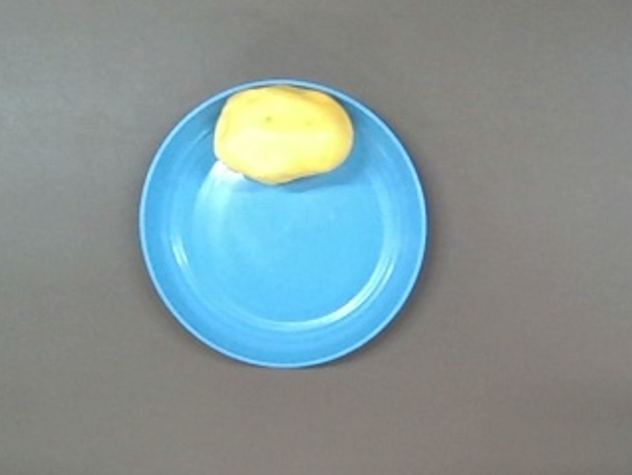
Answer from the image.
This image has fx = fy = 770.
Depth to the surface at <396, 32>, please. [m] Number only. 0.563
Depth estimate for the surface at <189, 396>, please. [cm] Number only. 57.2
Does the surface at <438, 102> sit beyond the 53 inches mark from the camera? Nope.
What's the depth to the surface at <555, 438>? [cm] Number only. 55.2
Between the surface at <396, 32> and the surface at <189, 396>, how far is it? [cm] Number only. 30.3
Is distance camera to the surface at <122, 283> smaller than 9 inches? Nope.
